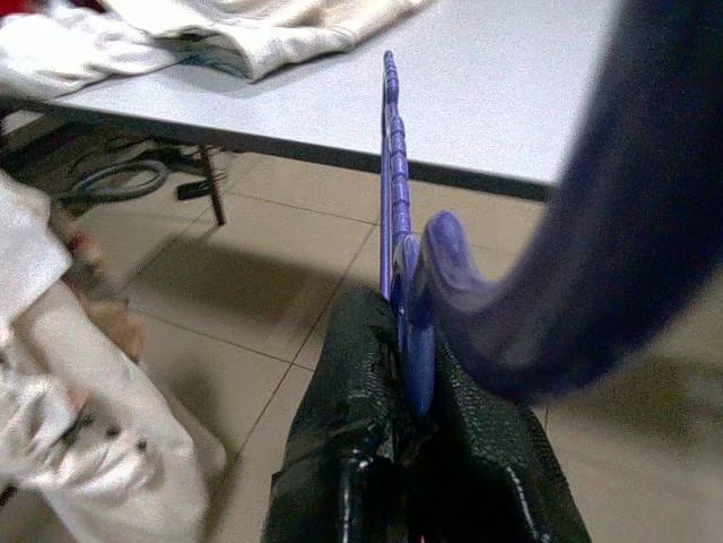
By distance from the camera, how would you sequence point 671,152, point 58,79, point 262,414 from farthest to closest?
point 262,414 → point 58,79 → point 671,152

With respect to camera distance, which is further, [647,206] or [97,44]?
[97,44]

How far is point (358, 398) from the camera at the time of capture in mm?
60

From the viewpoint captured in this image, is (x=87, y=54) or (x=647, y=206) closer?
(x=647, y=206)

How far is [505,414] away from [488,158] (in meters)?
0.317

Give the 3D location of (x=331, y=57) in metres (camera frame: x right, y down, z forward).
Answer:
(-0.030, -0.222, 0.483)

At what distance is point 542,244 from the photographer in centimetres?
5.7

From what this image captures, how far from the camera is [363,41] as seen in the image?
20.55 inches

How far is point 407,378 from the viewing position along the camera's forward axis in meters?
0.067

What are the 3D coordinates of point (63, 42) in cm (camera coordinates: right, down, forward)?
(-30.1, -22.9, 46.5)

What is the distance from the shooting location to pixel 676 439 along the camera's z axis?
827 millimetres

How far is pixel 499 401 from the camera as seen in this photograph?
6.3 cm

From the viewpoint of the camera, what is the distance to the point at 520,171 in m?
0.340

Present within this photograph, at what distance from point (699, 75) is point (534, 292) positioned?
0.027 metres

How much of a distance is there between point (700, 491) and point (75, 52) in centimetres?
111.2

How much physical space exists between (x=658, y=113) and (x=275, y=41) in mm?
473

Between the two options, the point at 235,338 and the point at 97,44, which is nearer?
the point at 97,44

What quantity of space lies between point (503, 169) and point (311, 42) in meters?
0.261

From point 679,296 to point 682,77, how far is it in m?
0.022

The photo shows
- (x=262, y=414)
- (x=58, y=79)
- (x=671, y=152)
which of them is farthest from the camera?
(x=262, y=414)

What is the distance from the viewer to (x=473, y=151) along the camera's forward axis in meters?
0.360

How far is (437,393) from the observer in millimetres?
65

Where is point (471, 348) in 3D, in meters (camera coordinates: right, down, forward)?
(0.015, 0.011, 0.062)
